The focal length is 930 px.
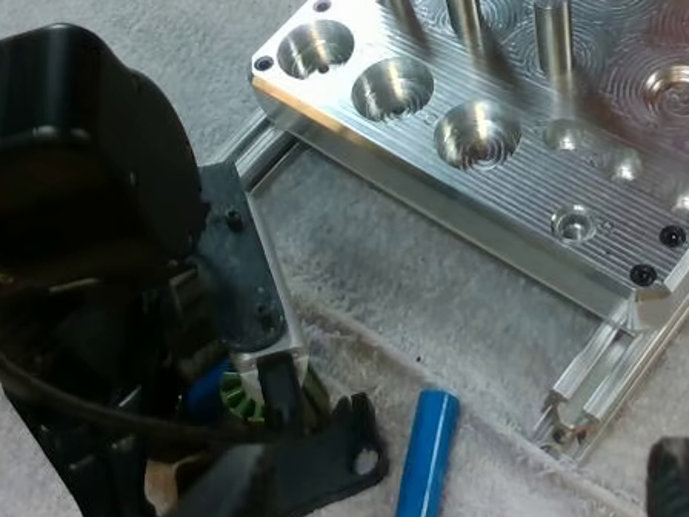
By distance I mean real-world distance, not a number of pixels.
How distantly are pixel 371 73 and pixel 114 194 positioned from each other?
215mm

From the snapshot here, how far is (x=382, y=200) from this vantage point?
1.581 ft

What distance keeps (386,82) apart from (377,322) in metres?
0.117

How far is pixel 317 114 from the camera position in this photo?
0.455 meters

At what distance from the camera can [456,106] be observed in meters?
0.434

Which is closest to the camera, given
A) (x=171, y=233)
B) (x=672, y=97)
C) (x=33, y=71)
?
(x=33, y=71)

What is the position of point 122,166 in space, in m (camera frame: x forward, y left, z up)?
(0.266, 0.062, 0.026)

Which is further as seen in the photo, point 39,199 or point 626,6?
point 626,6

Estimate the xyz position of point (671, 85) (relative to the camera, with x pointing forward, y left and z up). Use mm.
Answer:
(413, -147, 78)

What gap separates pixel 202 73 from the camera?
55.6 cm

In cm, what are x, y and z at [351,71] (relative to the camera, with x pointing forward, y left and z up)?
(45.8, -0.3, 9.2)

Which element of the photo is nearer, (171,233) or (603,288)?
(171,233)

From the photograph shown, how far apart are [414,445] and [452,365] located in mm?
45

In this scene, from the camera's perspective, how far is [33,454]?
456 mm

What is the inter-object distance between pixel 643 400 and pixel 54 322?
243mm

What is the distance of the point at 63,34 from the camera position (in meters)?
0.260

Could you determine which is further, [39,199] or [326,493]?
[326,493]

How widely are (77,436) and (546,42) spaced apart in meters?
0.253

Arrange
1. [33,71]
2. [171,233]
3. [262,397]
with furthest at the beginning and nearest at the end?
1. [262,397]
2. [171,233]
3. [33,71]

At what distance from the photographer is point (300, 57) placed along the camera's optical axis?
1.564 ft

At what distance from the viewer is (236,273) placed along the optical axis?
14.72 inches

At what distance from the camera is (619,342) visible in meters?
0.393

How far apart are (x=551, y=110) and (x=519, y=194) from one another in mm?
47
